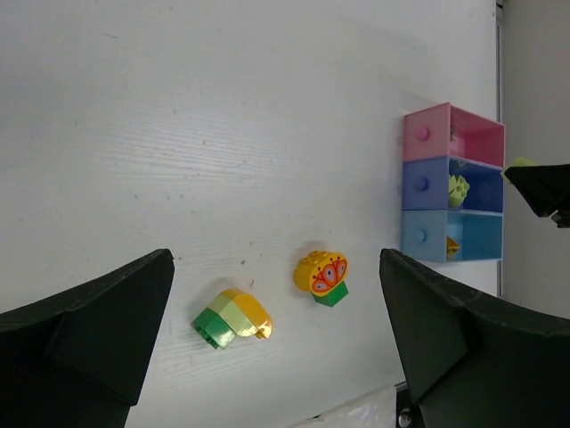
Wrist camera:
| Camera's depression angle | 57 degrees |
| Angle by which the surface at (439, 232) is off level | 90 degrees |
